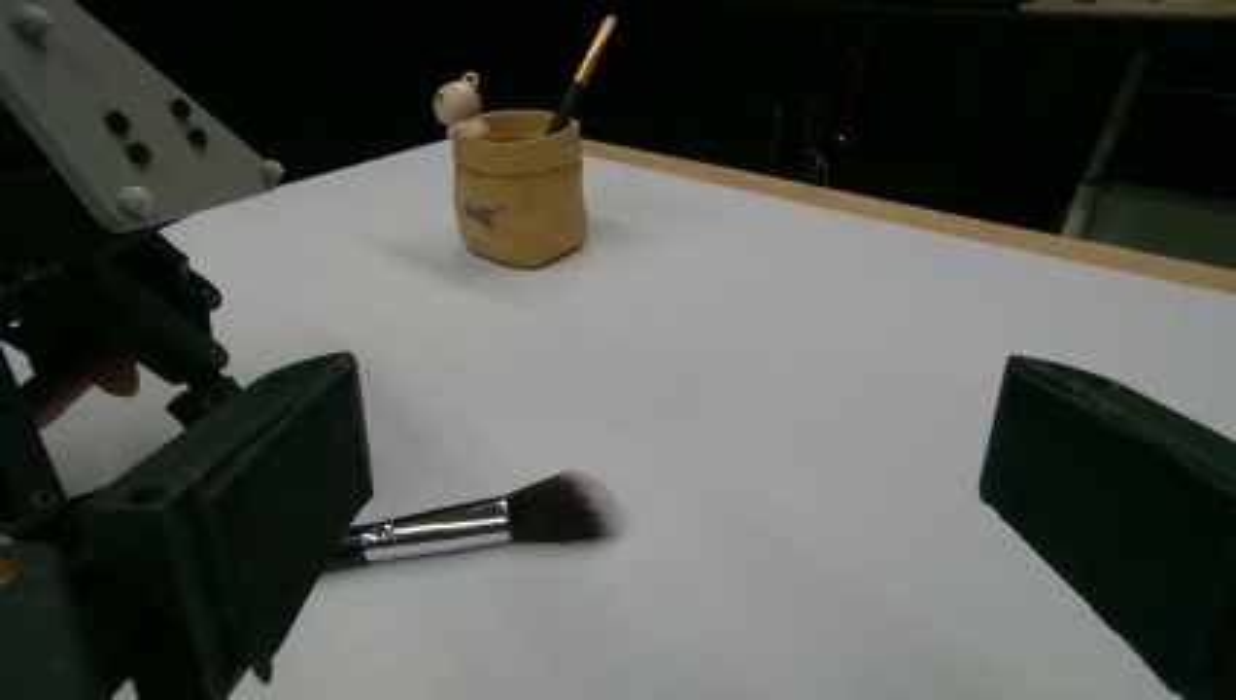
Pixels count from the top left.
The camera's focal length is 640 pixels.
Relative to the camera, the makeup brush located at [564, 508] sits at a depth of 0.21 meters.
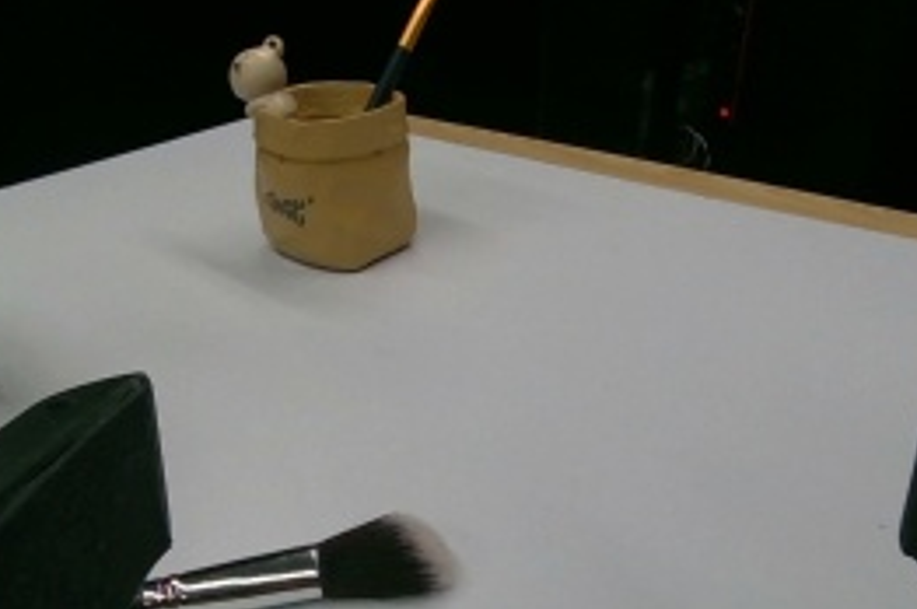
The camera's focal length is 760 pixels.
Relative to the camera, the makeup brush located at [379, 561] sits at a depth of 0.20 meters.
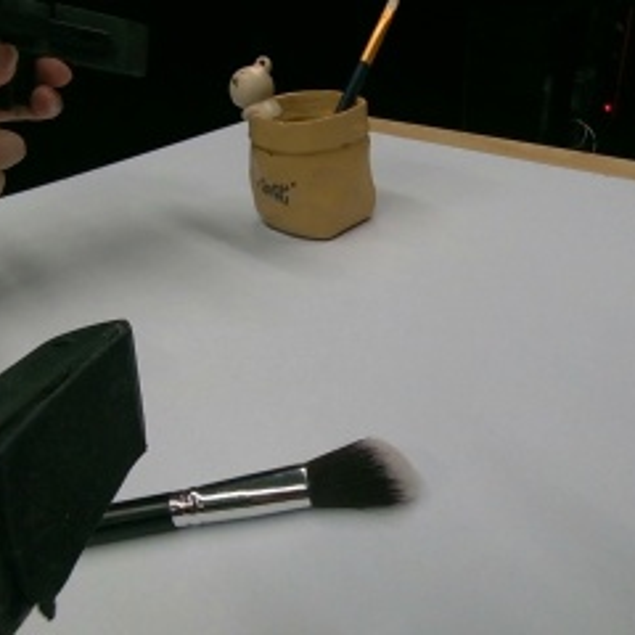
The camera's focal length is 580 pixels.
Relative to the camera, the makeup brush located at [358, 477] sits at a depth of 0.19 meters.
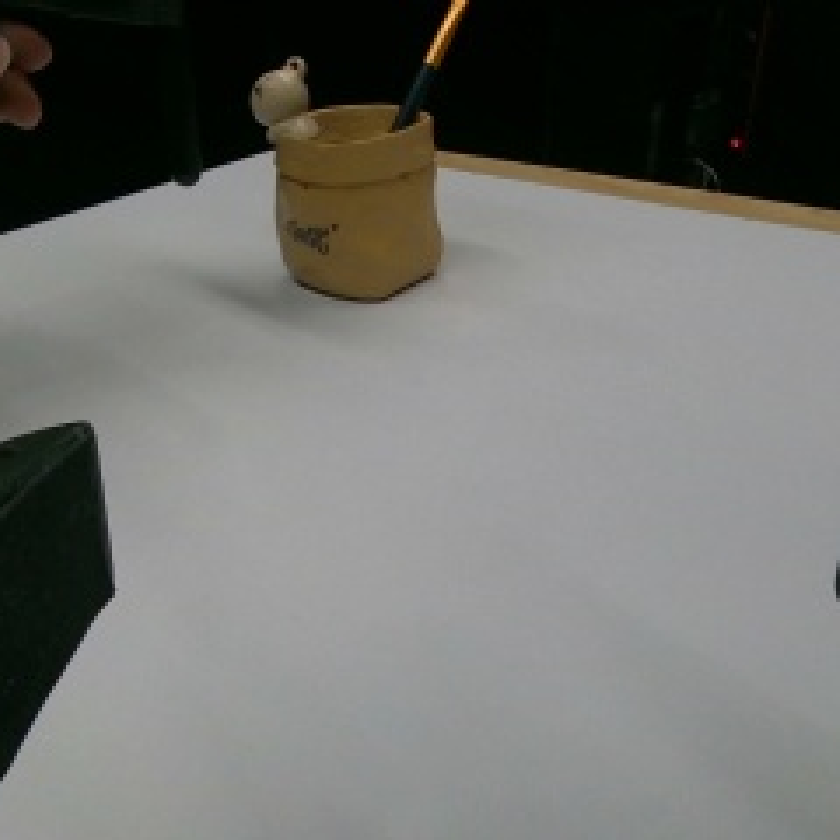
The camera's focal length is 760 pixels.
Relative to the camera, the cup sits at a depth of 0.34 meters.
